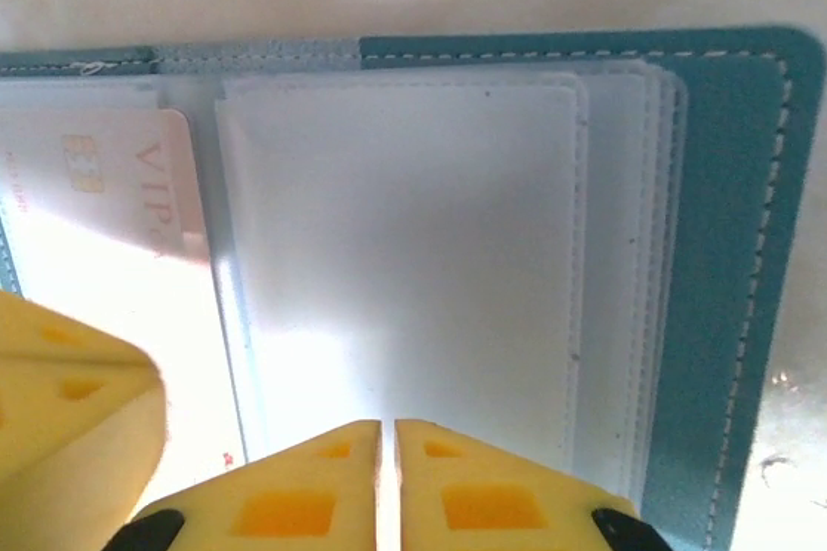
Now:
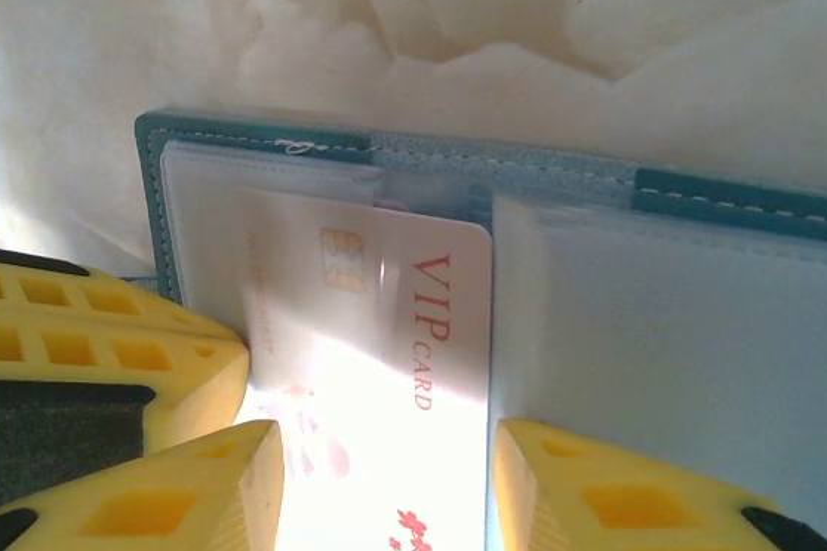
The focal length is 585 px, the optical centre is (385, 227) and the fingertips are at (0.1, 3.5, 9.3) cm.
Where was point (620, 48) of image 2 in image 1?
out of view
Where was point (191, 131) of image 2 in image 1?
out of view
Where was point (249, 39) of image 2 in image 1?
out of view
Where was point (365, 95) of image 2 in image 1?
[160, 12]
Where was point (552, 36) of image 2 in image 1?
out of view
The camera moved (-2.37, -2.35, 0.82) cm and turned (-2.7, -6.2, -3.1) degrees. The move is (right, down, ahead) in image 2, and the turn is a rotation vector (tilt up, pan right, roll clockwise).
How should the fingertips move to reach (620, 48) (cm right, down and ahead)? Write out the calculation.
Match in image 1: out of view, so can't triangulate
Depth by eye ≈ 7.8 cm
Right of the camera = (x - centre x) * depth / focal length = (620 - 385) * 7.8 / 585 = 3.1 cm
Down from the camera = (y - centre y) * depth / focal length = (48 - 227) * 7.8 / 585 = -2.4 cm
Offset = (right, down, depth) - fingertips = (3.1, -2.4, 7.8) - (0.1, 3.5, 9.3) = (3.0, -5.9, -1.5) cm
If I closed now, would that point be between the fingertips? no
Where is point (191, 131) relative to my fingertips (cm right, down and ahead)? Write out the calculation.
Match in image 1: out of view, so can't triangulate
Depth by eye ≈ 11.9 cm
Right of the camera = (x - centre x) * depth / focal length = (191 - 385) * 11.9 / 585 = -3.9 cm
Down from the camera = (y - centre y) * depth / focal length = (131 - 227) * 11.9 / 585 = -2.0 cm
Offset = (right, down, depth) - fingertips = (-3.9, -2.0, 11.9) - (0.1, 3.5, 9.3) = (-4.0, -5.5, 2.6) cm
If I closed now, would that point be between the fingertips? no
